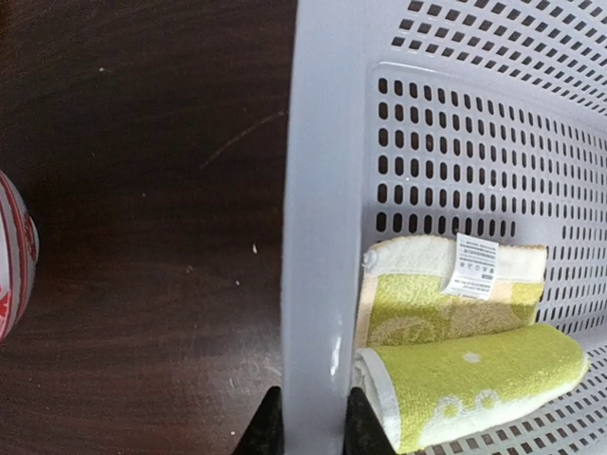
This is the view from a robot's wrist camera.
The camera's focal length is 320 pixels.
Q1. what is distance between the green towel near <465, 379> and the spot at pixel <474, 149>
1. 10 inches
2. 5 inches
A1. 2

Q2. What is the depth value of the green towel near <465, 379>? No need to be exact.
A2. 5 inches

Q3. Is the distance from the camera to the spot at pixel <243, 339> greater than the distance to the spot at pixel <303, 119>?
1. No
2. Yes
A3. 2

